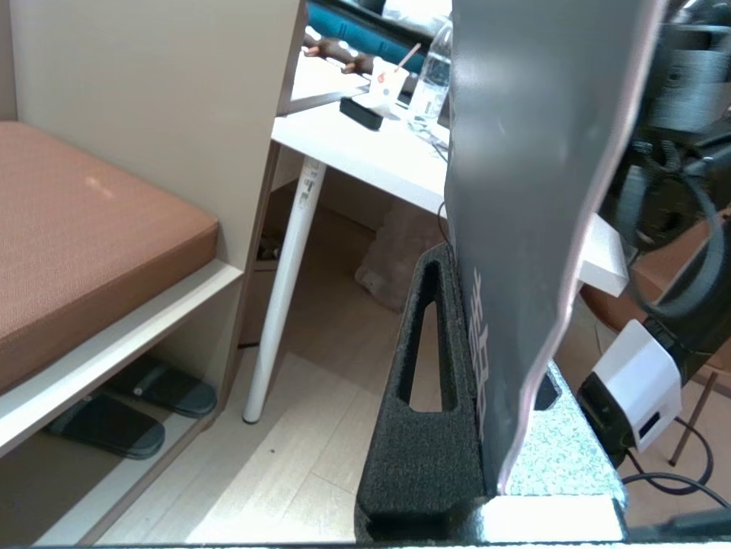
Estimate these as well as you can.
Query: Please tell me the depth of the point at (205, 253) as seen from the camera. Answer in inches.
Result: Depth: 35.8 in.
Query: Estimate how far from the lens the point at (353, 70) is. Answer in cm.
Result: Approximately 108.9 cm.
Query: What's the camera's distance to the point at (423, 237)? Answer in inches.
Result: Maybe 63.7 in.
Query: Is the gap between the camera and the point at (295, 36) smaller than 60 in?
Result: yes
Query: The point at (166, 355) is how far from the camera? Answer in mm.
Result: The camera is 1133 mm from the point at (166, 355).
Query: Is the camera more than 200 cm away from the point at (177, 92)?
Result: no
